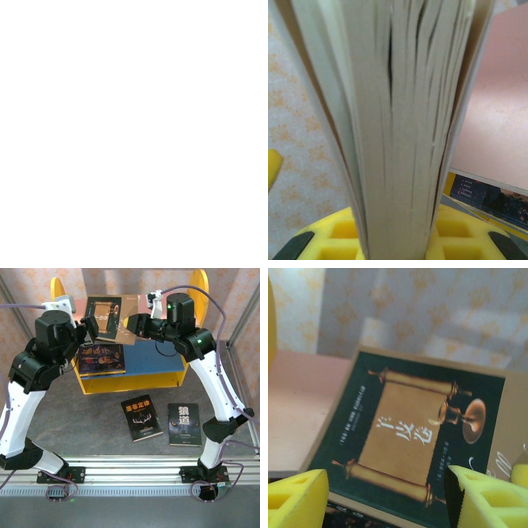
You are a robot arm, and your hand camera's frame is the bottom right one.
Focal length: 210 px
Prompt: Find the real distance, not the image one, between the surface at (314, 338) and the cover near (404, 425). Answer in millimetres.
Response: 414 millimetres

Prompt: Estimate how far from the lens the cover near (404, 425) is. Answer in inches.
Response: 8 inches

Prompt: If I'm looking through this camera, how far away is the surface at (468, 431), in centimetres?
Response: 19 centimetres

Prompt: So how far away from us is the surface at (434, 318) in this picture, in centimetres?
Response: 51 centimetres

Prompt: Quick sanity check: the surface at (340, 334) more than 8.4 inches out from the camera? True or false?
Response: True

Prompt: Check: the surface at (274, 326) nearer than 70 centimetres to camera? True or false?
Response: True

